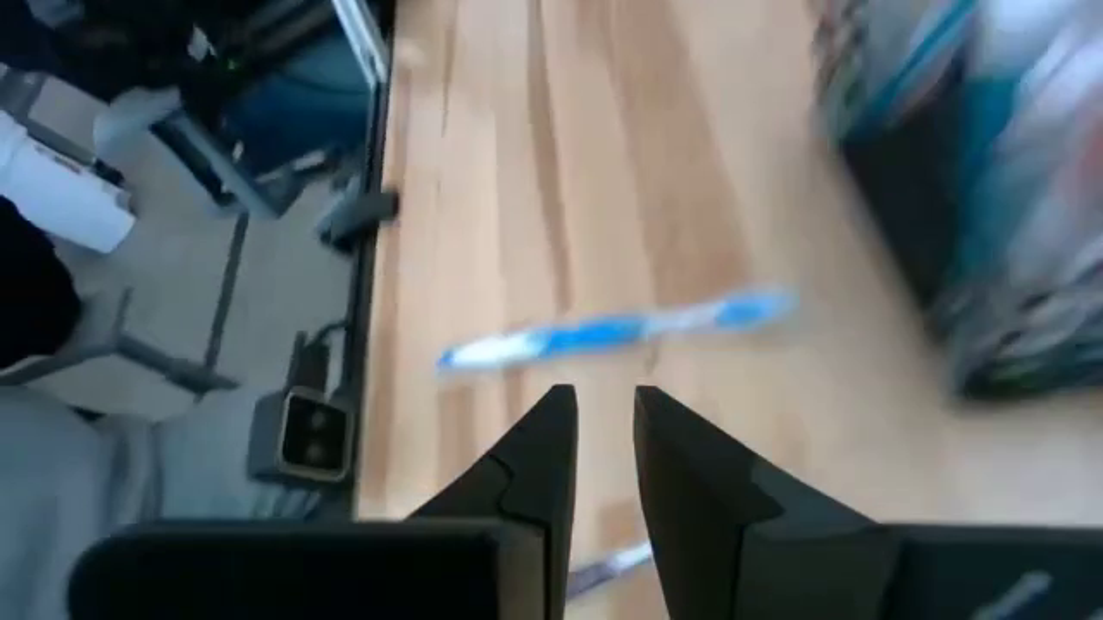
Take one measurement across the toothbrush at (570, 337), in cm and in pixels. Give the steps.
Actual size ~ 18.6 cm
Endpoints: (442, 357), (794, 304)
Size in the image = sqrt((794 - 442)**2 + (357 - 304)**2) = 356 px
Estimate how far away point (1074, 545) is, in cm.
3.4
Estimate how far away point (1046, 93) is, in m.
0.135
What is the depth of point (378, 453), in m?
0.316
